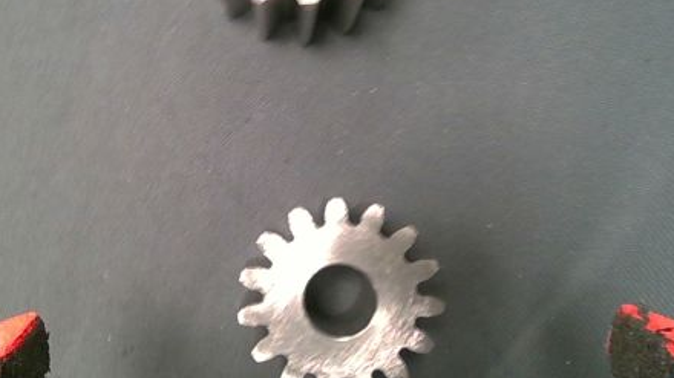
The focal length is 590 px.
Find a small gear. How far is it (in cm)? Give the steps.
Location: (342, 242)
Edges: (261, 300), (438, 300)
Span in the image = 438 - 261 = 177 px
True span ~ 3.5 cm
Depth = focal length * true span / span in the image = 590 * 3.5 / 177 = 11.7 cm
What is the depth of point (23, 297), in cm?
13.6
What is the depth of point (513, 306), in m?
0.14
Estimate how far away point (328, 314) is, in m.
0.13
